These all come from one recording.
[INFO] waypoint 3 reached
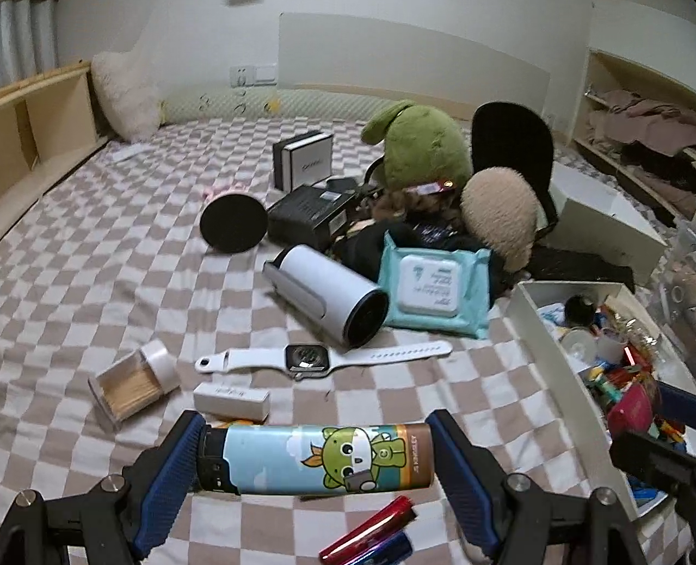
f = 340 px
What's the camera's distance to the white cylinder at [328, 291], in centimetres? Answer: 32.6 centimetres.
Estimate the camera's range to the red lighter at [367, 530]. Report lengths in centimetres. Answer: 19.1 centimetres.
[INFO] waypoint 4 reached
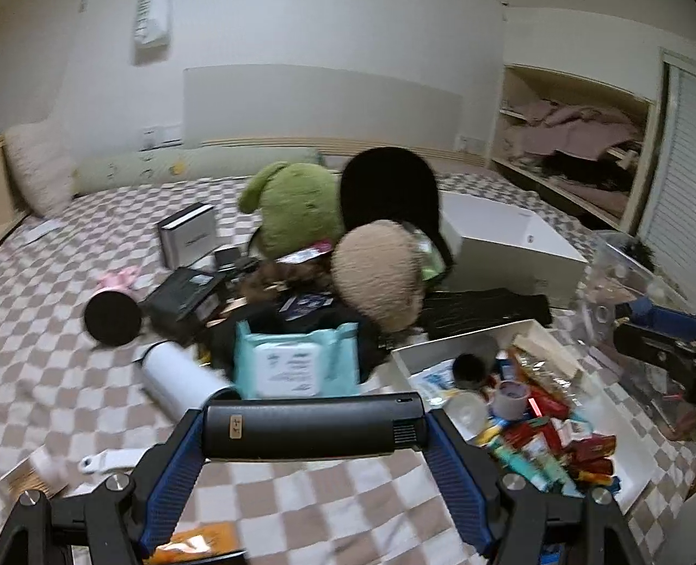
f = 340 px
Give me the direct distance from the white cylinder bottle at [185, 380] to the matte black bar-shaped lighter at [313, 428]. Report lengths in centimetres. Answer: 25.2 centimetres.
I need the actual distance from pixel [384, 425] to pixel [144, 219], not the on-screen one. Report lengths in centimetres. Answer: 86.5 centimetres.
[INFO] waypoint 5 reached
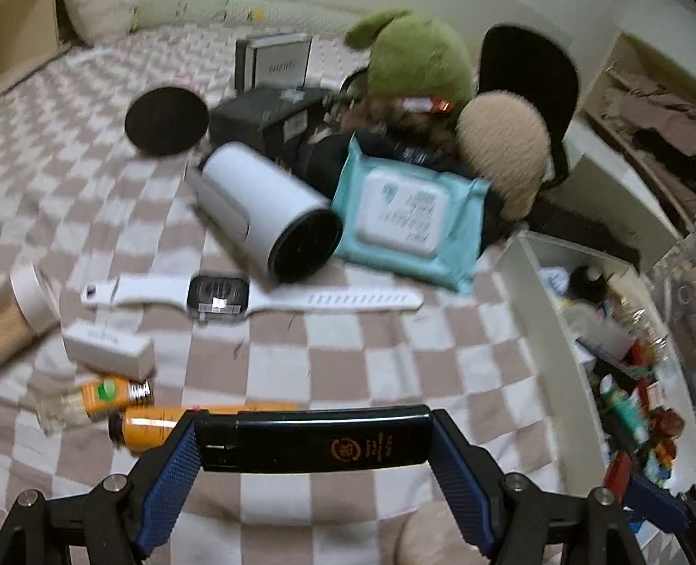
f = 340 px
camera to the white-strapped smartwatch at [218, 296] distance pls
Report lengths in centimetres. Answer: 21.9 centimetres.
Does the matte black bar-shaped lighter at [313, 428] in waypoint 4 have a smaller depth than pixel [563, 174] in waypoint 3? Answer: Yes.
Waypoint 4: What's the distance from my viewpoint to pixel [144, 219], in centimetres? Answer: 74.5 centimetres.
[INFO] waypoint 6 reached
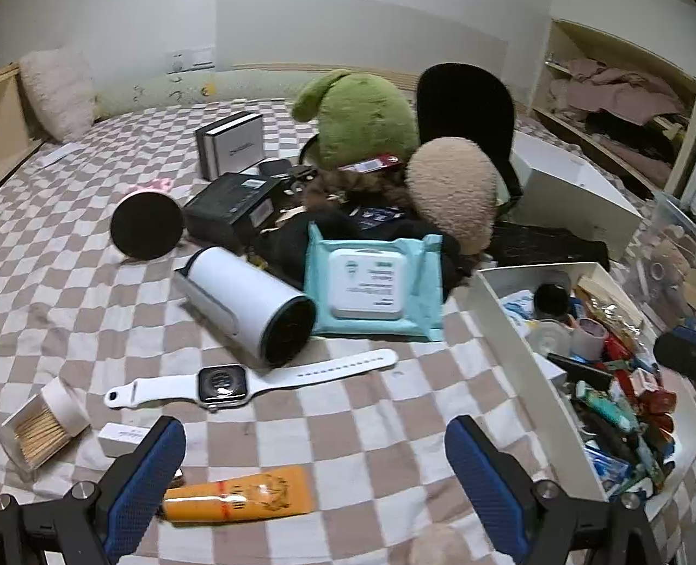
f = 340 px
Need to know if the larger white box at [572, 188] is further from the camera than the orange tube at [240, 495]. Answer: Yes.
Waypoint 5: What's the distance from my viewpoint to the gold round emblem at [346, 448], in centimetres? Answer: 9.8 centimetres.
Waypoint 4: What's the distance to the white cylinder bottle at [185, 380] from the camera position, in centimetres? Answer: 29.6 centimetres.
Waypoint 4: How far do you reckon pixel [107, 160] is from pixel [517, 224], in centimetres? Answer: 129.0 centimetres.
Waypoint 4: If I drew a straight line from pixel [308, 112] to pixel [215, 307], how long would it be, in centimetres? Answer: 101.0 centimetres.
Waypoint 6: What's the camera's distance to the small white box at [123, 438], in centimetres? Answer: 18.0 centimetres.
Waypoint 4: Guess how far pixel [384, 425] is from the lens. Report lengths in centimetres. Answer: 10.3 centimetres.
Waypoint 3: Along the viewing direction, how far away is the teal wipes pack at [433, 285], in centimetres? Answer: 36.3 centimetres.
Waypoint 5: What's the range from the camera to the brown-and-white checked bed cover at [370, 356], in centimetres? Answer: 22.5 centimetres.
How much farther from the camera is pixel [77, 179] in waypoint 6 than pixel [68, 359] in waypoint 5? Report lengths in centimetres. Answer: 32.2 centimetres.
